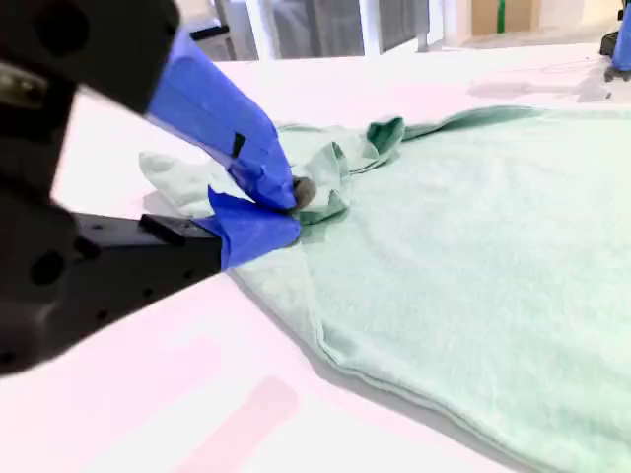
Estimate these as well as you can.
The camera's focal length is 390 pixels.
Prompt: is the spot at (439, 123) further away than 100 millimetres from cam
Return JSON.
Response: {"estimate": true}

